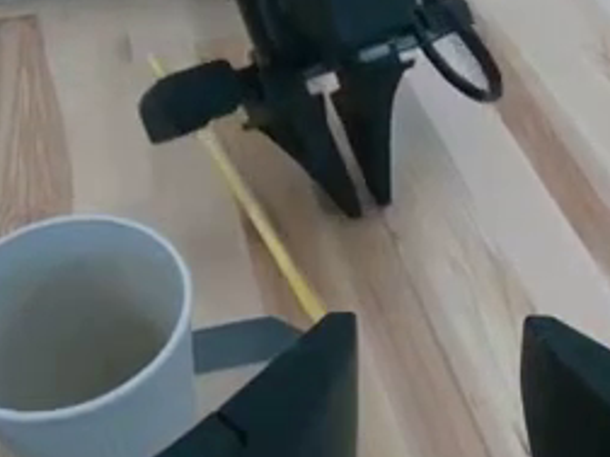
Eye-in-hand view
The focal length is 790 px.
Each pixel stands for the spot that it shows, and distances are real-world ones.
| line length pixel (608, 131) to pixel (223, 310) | 26.6 centimeters |
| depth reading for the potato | No potato in this image |
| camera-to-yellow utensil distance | 44.2 centimeters |
